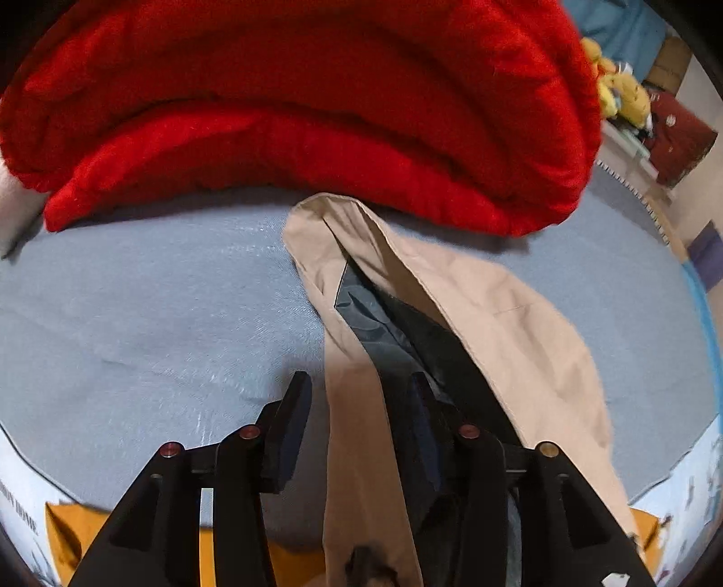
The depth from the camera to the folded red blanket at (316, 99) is 122 millimetres.
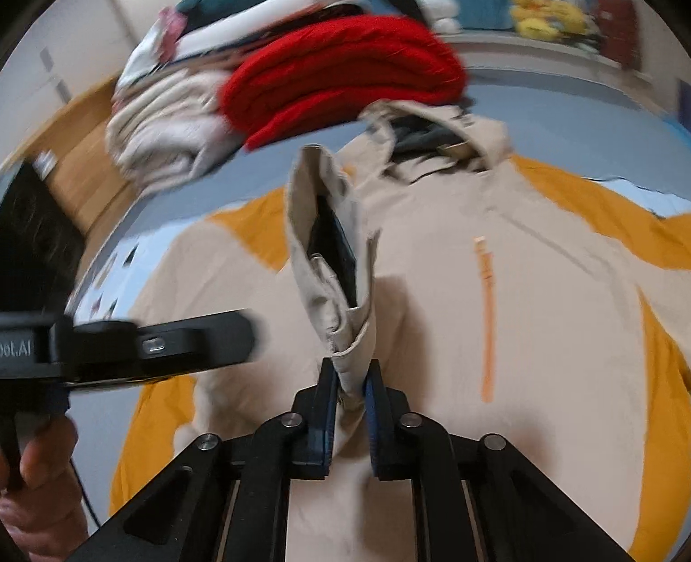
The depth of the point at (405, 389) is 191 millimetres.
